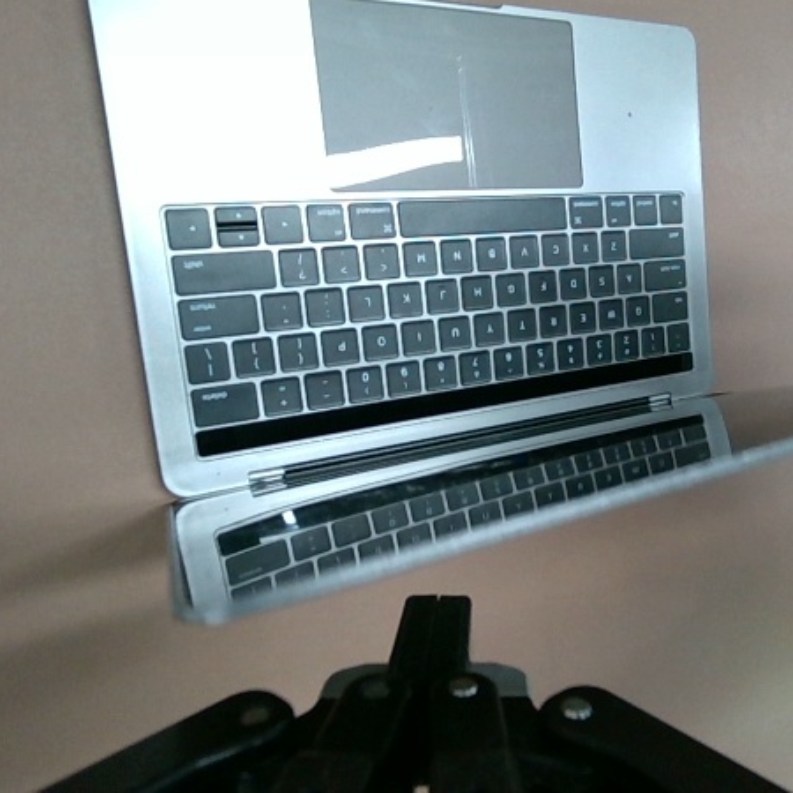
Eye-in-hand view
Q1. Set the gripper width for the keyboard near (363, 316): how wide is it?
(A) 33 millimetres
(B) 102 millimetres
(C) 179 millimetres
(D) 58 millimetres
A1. B

